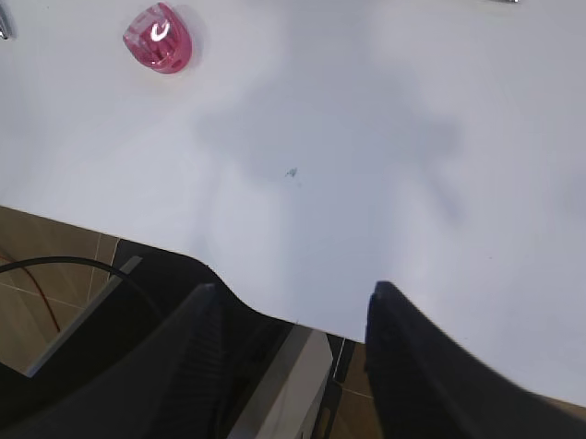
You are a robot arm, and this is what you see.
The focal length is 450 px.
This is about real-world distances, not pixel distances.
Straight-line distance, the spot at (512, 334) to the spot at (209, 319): 239 mm.
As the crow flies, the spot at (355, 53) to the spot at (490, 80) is 83 mm.
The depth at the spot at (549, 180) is 270 mm.
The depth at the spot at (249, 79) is 298 mm.
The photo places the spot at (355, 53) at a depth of 284 mm.
